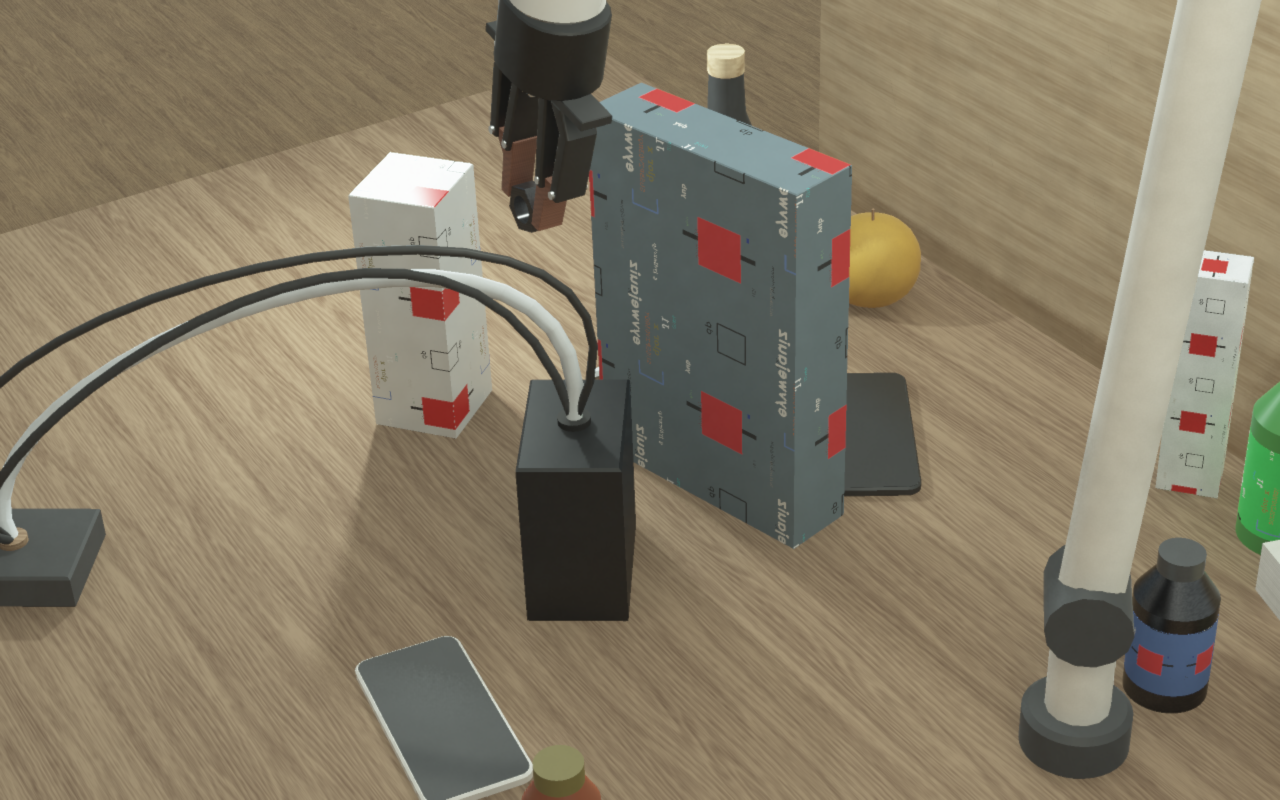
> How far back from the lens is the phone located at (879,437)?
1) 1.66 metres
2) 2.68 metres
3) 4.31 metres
1
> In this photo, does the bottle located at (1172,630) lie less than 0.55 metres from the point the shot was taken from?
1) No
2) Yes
1
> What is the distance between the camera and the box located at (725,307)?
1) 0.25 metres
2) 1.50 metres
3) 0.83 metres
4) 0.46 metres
2
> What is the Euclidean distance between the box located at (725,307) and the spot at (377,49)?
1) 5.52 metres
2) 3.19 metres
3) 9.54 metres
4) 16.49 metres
2
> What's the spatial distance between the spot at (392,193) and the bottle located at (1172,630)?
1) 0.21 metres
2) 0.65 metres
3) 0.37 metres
2
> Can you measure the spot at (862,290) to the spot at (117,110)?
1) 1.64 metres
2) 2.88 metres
2
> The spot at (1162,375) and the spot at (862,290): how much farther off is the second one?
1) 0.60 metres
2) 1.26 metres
1
